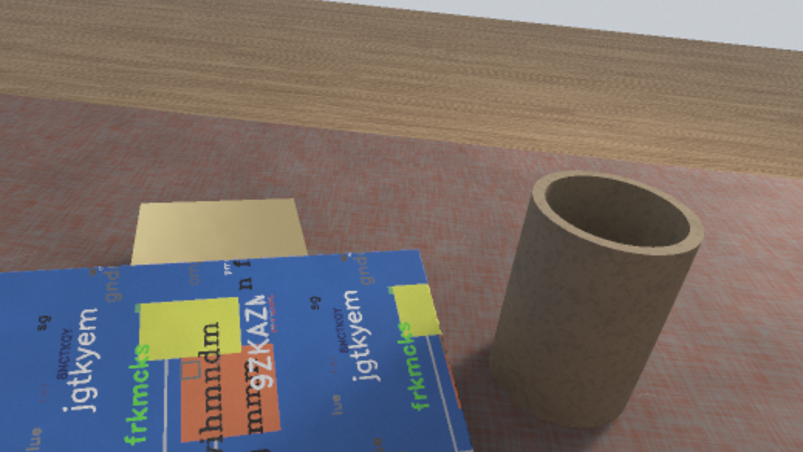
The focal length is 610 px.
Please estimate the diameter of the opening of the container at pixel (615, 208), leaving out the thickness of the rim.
5.4cm

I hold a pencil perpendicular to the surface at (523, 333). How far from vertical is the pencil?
90°

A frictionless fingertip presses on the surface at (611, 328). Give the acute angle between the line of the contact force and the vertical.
90°

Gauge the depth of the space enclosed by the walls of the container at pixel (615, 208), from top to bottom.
8.6cm

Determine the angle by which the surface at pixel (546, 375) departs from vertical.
1°

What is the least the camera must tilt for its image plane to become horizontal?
59°

